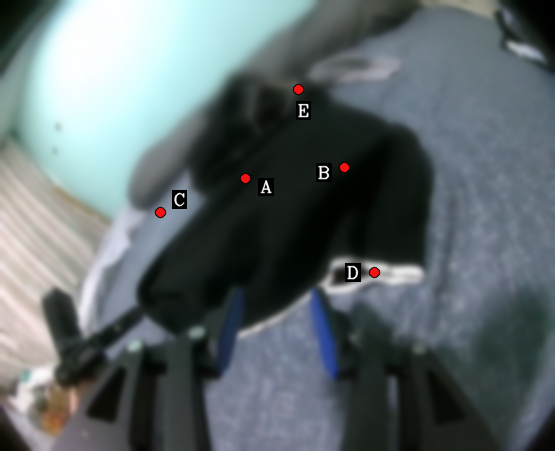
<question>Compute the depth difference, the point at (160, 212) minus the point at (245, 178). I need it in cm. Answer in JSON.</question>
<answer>{"result_cm": 60}</answer>
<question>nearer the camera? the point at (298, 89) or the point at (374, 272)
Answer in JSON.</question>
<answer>{"result": "point at (374, 272)"}</answer>
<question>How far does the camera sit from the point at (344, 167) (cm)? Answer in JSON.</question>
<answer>{"result_cm": 15}</answer>
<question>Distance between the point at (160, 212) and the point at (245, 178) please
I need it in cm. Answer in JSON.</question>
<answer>{"result_cm": 76}</answer>
